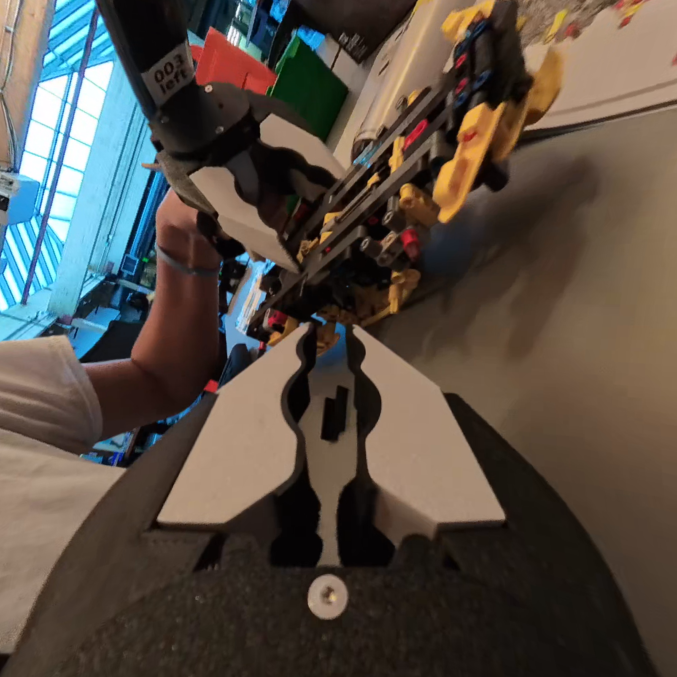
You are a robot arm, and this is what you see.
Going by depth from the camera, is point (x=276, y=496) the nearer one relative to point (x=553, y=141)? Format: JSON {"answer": true}
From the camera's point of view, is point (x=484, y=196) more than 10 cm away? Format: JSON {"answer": true}
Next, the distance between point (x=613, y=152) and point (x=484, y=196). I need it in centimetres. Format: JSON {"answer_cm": 6.3}
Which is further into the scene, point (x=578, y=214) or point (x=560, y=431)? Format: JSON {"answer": "point (x=578, y=214)"}
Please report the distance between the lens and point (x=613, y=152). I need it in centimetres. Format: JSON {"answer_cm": 14.4}
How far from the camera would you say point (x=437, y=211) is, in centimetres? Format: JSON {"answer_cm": 14.9}
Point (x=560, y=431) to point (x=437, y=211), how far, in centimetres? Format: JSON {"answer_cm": 9.9}
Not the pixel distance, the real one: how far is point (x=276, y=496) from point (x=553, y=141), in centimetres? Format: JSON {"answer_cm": 20.2}
